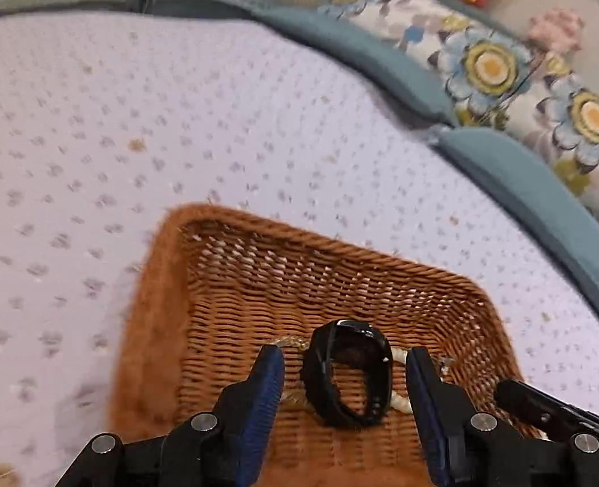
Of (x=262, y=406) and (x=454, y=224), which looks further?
(x=454, y=224)

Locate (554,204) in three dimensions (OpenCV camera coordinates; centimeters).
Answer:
(53.8, -9.3, 60.7)

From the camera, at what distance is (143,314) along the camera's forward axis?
0.542ft

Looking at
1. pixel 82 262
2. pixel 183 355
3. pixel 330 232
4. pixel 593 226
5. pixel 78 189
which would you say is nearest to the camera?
pixel 183 355

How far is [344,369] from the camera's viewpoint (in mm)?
233

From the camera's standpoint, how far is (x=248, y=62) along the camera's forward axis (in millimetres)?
663

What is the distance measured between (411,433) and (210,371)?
14.9 cm

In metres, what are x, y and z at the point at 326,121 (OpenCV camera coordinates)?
(0.044, -0.221, 0.615)

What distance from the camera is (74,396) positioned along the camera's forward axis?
0.16m

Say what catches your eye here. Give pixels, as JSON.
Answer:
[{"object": "black band", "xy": [349, 374]}]

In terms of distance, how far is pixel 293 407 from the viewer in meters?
0.20

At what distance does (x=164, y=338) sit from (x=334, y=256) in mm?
138

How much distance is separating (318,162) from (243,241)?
268 mm

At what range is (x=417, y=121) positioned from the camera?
756 mm

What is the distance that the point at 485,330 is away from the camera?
28.0cm

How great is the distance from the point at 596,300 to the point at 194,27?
112.2 centimetres

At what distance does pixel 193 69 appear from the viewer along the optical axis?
0.54 meters

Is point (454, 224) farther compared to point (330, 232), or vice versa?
point (454, 224)
